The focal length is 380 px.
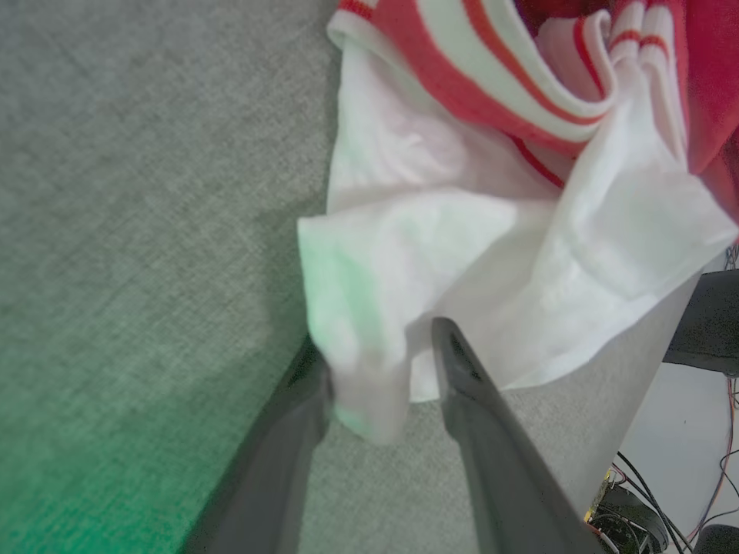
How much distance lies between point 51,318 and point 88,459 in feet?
0.100

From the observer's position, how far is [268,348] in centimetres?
9.4

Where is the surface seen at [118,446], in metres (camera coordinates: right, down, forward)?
(-0.053, 0.036, 0.082)

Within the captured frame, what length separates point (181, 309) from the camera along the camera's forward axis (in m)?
0.084

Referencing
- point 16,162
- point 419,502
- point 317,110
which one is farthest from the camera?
point 419,502

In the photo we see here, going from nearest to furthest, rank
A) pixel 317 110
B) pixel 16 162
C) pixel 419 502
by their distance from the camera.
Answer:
pixel 16 162, pixel 317 110, pixel 419 502

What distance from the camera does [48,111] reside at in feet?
0.231

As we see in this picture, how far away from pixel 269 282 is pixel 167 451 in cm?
4.4

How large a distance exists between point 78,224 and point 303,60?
0.196ft

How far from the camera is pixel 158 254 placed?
8.1 cm

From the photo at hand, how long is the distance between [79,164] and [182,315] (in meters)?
0.035

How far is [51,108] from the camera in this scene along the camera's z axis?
0.231 feet

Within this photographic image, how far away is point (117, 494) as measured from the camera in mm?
83

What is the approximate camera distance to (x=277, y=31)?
86 mm

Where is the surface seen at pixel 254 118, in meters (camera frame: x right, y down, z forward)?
(-0.026, -0.036, 0.086)

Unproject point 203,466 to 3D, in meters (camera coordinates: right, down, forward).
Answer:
(-0.039, 0.044, 0.091)

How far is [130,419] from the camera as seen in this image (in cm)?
8.3

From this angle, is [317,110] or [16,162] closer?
[16,162]

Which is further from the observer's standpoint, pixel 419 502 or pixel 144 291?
pixel 419 502

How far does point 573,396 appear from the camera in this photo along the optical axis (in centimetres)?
16.7

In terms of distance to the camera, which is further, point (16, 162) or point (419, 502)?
point (419, 502)

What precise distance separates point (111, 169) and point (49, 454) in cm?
5.8

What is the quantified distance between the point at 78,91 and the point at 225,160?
0.028 m
